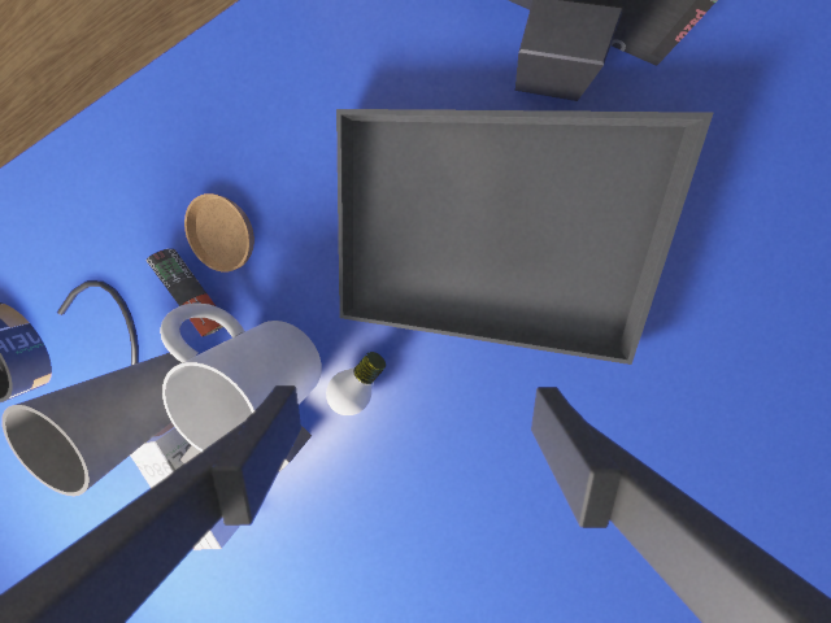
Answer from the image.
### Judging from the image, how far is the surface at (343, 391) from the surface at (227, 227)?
14.8 cm

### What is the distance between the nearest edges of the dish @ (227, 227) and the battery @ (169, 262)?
1.7 cm

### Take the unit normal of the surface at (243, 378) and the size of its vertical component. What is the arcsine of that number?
0°

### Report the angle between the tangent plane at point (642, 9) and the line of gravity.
13°

